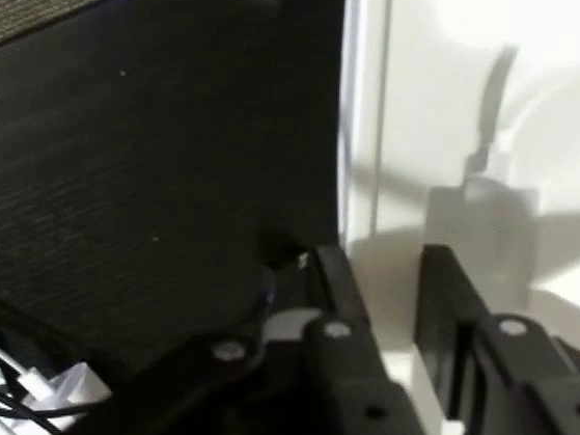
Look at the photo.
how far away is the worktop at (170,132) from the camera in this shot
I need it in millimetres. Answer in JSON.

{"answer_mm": 314}

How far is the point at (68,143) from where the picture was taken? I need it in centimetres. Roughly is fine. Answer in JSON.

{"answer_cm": 31}

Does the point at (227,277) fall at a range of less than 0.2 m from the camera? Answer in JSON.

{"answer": false}

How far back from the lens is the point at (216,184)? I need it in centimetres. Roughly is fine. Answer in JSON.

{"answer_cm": 32}

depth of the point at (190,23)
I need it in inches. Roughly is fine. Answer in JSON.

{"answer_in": 12}

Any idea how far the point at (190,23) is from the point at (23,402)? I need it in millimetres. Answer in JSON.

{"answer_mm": 193}

